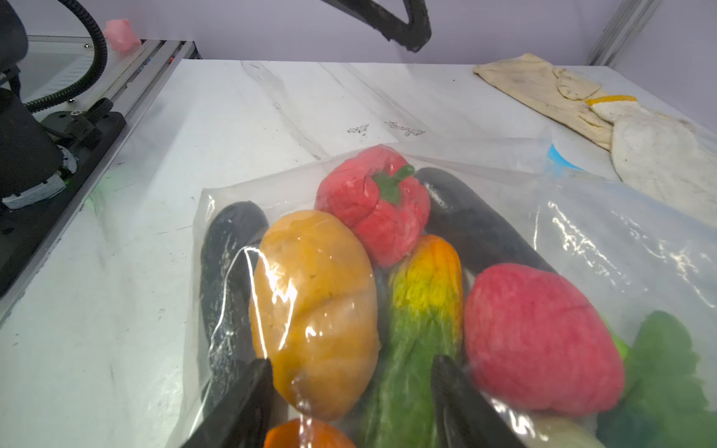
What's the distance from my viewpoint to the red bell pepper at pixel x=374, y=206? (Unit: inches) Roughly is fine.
6 inches
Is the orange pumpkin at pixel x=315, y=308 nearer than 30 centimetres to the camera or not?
Yes
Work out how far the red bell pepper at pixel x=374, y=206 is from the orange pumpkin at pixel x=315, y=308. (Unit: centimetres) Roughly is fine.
6 centimetres
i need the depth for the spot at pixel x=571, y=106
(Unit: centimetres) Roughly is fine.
37 centimetres
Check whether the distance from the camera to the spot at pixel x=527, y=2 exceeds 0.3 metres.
Yes
